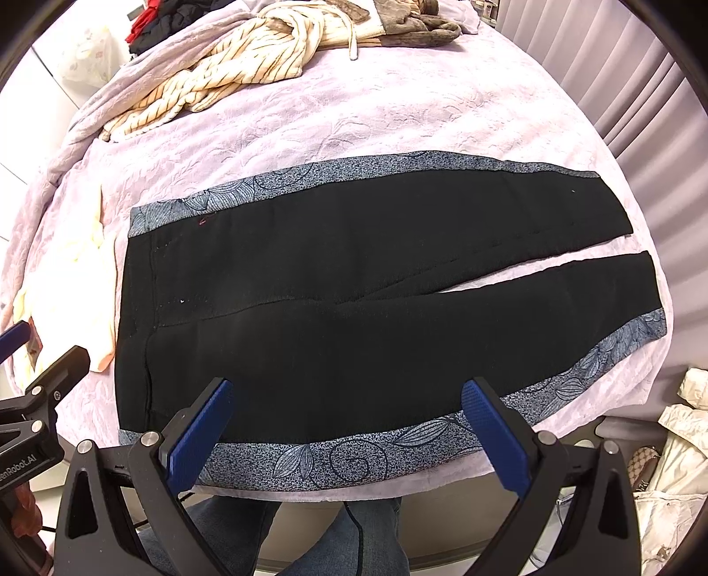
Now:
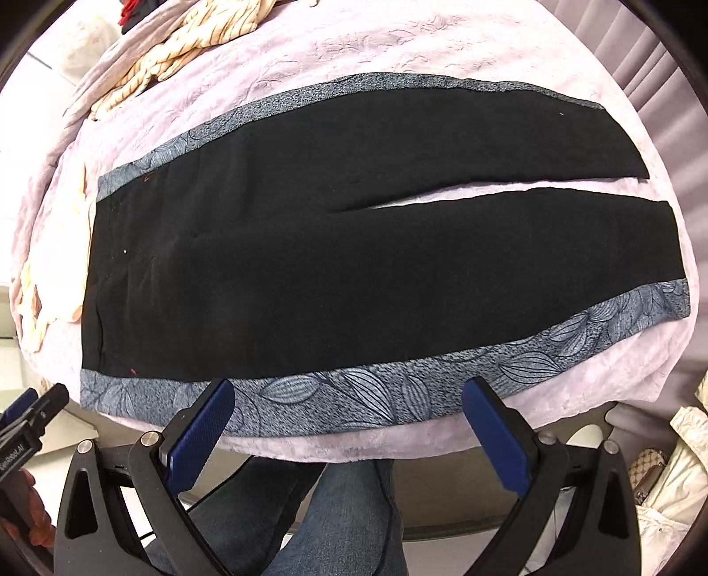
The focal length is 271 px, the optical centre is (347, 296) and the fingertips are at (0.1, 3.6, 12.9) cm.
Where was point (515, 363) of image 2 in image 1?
[563, 387]
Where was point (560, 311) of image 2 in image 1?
[585, 348]
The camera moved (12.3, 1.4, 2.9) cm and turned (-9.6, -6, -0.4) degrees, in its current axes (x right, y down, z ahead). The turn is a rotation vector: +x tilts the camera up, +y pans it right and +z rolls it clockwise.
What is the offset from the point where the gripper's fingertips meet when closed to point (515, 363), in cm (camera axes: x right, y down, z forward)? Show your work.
In image 1: (563, 387)
Lens distortion: too large to triangulate
Estimated depth: about 16.4 cm
Right of the camera: about 12.2 cm
Down from the camera: about 4.8 cm
From the fingertips = (right, down, depth) - fingertips = (12.2, 4.8, 16.4) - (0.1, 3.6, 12.9) = (12.1, 1.2, 3.5) cm
Would closing now pinch that exact spot? no
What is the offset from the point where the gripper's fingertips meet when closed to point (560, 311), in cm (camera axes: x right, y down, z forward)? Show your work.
In image 1: (585, 348)
Lens distortion: too large to triangulate
Estimated depth: about 15.9 cm
Right of the camera: about 16.3 cm
Down from the camera: about 1.2 cm
From the fingertips = (right, down, depth) - fingertips = (16.3, 1.2, 15.9) - (0.1, 3.6, 12.9) = (16.2, -2.4, 3.0) cm
Would closing now pinch that exact spot? no
